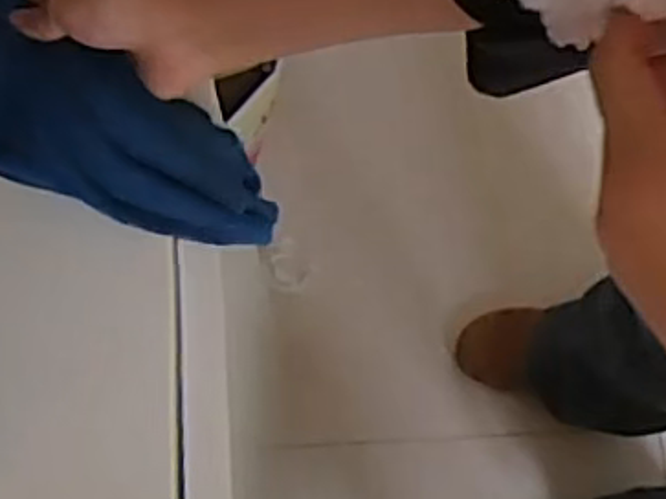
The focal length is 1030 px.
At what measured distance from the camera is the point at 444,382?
1.281 metres

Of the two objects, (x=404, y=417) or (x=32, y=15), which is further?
(x=404, y=417)

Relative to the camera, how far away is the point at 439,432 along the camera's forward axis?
4.090 ft

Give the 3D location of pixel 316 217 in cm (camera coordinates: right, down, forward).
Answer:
(-2.1, -4.1, 130.5)

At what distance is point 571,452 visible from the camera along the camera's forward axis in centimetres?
124.2

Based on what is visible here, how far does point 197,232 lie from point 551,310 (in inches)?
32.08

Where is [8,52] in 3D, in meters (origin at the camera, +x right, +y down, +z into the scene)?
(-0.154, -0.093, 0.484)

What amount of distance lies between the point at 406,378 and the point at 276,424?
0.564 ft

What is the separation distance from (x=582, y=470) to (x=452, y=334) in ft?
0.738

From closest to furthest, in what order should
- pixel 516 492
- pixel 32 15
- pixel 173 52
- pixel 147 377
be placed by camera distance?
pixel 173 52
pixel 32 15
pixel 147 377
pixel 516 492

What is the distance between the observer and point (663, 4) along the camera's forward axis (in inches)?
10.97

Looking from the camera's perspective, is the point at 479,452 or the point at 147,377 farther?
the point at 479,452

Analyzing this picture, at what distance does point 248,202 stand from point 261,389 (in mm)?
738

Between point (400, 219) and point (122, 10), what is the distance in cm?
90.2

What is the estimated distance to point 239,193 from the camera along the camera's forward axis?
53.6 cm

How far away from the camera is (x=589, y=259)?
1324mm

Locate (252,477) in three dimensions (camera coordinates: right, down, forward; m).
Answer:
(-0.096, 0.272, 1.230)

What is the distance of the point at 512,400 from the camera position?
49.61 inches

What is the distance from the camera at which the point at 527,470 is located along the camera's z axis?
1229mm

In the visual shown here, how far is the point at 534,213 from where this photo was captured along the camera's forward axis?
1336 millimetres

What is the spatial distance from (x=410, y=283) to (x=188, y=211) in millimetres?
814

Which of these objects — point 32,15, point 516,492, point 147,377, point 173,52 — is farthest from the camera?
point 516,492

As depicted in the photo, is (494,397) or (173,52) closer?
(173,52)
